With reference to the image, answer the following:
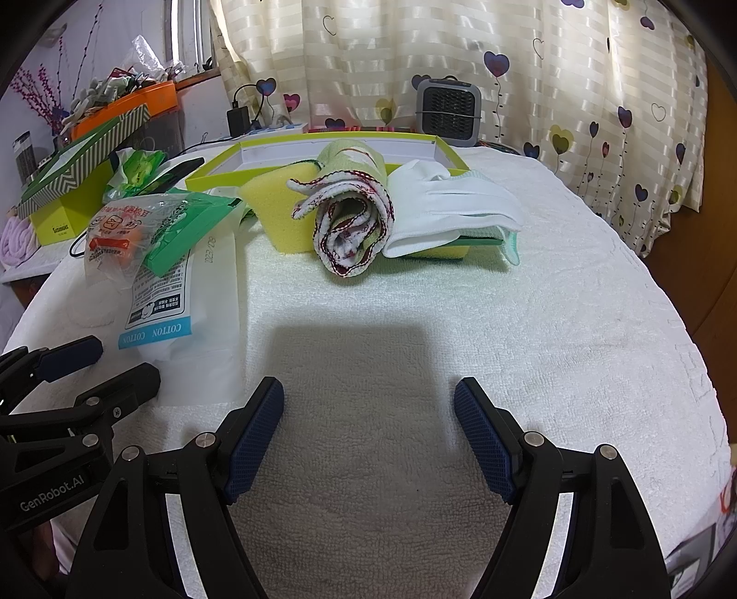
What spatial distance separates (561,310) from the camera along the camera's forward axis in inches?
5.96

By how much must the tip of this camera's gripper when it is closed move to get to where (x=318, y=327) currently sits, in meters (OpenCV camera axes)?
(-0.026, -0.027, 0.014)

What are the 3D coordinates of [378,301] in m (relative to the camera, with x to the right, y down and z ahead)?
(0.006, -0.004, 0.157)

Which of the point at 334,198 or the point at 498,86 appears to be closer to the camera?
the point at 334,198

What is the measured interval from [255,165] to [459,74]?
0.483 meters

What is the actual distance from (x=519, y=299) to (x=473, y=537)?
136 millimetres

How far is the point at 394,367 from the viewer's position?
0.128 meters

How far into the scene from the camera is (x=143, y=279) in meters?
0.133

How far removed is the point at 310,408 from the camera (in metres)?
0.113

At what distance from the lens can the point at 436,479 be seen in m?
0.091

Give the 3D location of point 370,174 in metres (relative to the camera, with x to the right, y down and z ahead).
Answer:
(0.002, -0.060, 0.117)

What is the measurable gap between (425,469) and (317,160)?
18.1 cm

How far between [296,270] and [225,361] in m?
0.079

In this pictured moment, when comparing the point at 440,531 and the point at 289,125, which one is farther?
the point at 289,125

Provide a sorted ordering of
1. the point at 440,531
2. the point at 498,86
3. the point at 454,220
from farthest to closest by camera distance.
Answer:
the point at 498,86 > the point at 454,220 > the point at 440,531

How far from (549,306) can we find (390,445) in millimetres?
132

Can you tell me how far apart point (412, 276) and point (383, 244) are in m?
0.048

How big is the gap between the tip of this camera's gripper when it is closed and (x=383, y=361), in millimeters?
14

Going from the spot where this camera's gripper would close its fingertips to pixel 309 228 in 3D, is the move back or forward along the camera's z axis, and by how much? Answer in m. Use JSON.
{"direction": "forward", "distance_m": 0.041}

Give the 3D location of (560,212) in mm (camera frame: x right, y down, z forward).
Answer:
(226, -112, 260)

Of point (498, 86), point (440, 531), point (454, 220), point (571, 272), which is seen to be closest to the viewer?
point (440, 531)

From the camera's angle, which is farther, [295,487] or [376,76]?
[376,76]

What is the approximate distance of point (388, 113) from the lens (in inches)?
20.89

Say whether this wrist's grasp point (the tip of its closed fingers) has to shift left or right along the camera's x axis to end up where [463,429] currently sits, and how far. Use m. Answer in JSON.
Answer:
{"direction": "right", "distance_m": 0.039}

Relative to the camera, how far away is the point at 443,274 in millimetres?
174

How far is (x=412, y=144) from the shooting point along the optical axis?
1.081ft

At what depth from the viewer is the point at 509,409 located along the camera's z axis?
0.110 metres
